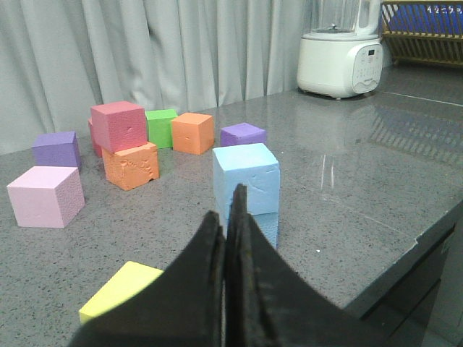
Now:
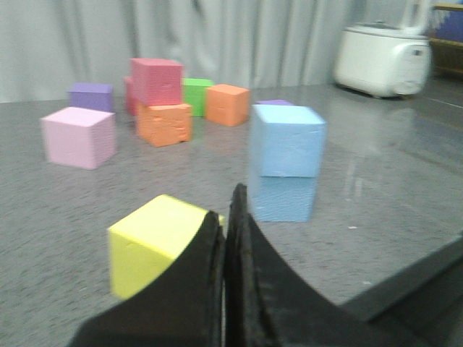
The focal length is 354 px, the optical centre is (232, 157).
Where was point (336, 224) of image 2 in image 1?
[303, 250]
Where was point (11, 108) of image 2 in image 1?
out of view
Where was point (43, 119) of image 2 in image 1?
[9, 186]
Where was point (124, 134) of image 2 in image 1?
[93, 181]
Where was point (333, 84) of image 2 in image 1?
[297, 89]
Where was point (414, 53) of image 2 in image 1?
[369, 52]
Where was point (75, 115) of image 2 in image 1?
[40, 176]
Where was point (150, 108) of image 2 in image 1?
[115, 154]
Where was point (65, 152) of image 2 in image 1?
[34, 215]
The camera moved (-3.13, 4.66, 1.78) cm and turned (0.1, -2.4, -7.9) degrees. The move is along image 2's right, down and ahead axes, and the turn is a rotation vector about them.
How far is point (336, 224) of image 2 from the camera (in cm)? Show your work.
Match in image 1: (303, 250)
Lens distortion: small
Without the rotation = (303, 250) rotated by (-0.1, 2.4, 7.9) degrees = (305, 261)
Shift in y = 261 - 224 = 37 px
Pixels from centre = 261 - 157 = 104 px
Depth = (focal length * move down - pixels from centre * move ahead) / shift = (354 * 4.66 - 104 * 1.78) / 37 = (1649.64 - 185.12) / 37 = 1464.52 / 37 = 39.6 cm
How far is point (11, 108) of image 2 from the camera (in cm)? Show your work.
Match in image 1: out of view, so can't triangulate
Depth by eye: about 63.8 cm
